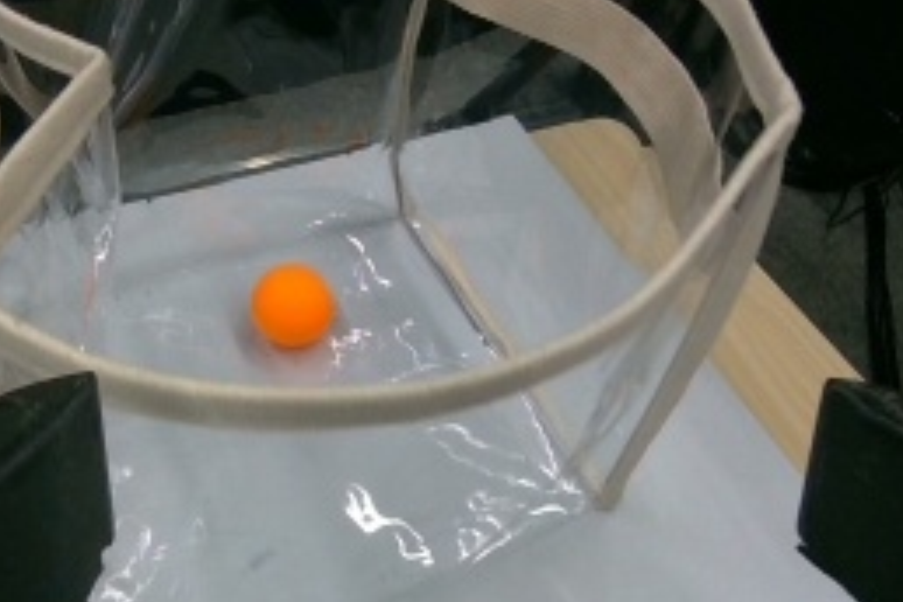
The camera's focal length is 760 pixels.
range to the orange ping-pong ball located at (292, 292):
0.375 m
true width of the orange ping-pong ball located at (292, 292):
0.040 m
